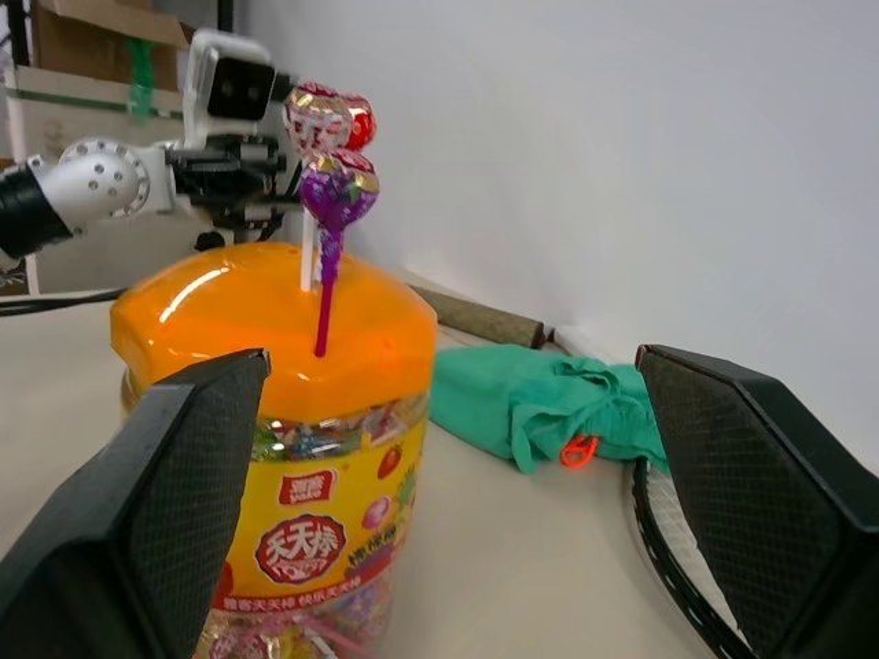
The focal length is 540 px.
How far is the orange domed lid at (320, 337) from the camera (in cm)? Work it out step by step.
Actual size ~ 12.5 cm
Edge pixels: (118, 301), (433, 358)
Size in pixels = sqrt((433 - 118)**2 + (358 - 301)**2) = 320 px
Distance from the camera = focal length * actual size / size in pixels = 540 * 12.5 / 320 = 21.1 cm
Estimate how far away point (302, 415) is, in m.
0.19
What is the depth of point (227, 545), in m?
0.08
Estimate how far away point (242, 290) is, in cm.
20.2
